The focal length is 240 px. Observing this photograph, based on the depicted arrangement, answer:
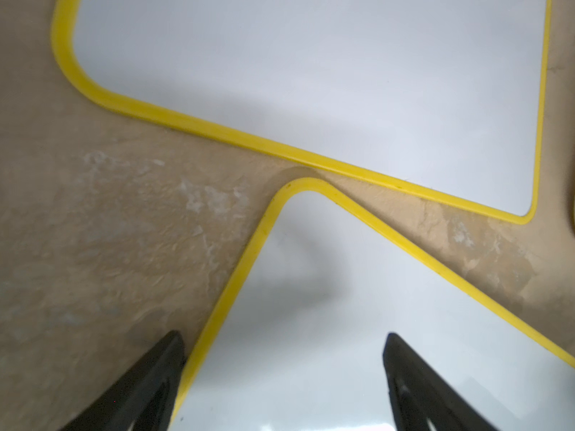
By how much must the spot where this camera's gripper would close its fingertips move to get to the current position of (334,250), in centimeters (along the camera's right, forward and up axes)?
(1.9, 0.6, 3.4)

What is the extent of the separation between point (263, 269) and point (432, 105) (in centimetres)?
10.8

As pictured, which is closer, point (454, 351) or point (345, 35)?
point (345, 35)

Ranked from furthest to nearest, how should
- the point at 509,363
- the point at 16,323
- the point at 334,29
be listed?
the point at 509,363
the point at 334,29
the point at 16,323

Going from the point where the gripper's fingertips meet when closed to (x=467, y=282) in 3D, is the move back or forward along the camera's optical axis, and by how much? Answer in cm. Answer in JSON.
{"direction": "forward", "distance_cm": 4.0}

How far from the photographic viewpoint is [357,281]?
0.108 m

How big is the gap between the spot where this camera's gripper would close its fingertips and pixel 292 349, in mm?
4

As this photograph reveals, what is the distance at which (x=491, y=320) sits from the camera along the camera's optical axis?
0.471 feet

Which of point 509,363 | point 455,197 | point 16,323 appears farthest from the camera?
point 509,363

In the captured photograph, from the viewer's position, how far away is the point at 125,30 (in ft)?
0.246

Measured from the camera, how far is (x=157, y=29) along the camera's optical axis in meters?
0.077

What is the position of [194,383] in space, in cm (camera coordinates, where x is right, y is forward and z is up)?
(-3.3, 8.7, -5.5)

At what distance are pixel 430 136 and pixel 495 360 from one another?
13.1 cm

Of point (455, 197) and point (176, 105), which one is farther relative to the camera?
point (455, 197)

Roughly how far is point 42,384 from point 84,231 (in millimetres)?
42

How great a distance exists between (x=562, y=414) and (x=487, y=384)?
8.9cm

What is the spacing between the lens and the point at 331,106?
0.098 m

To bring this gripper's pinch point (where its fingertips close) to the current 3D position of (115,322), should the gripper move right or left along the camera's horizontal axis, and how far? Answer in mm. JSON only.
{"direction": "left", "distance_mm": 55}

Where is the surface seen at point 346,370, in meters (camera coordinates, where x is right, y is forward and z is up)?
(0.026, 0.108, -0.064)

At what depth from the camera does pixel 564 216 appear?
175 mm

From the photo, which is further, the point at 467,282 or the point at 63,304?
the point at 467,282

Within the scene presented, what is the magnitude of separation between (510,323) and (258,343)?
160 millimetres

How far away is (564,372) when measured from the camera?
172 mm

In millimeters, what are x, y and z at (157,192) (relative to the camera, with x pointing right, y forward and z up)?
(-43, 81, 7)

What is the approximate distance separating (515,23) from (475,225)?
114 millimetres

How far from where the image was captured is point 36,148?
7.1 centimetres

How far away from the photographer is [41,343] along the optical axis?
0.071 meters
